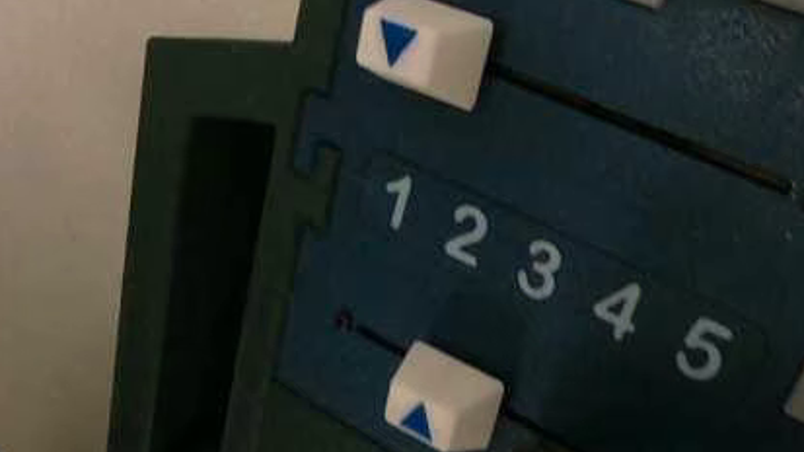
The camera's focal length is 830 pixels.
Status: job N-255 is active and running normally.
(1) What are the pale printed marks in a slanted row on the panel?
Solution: They are the numbers 1 to 5.
(2) i need the depth for the top slider at pixel (423, 57)
Round it. Reply in plain English.
Solution: Around 5 in.
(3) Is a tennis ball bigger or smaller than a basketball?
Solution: A tennis ball is smaller than a basketball.
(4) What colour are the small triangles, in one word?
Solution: Blue
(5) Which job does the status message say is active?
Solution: Job N-255
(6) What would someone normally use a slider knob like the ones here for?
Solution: It is normally pushed along a slot to adjust a setting.
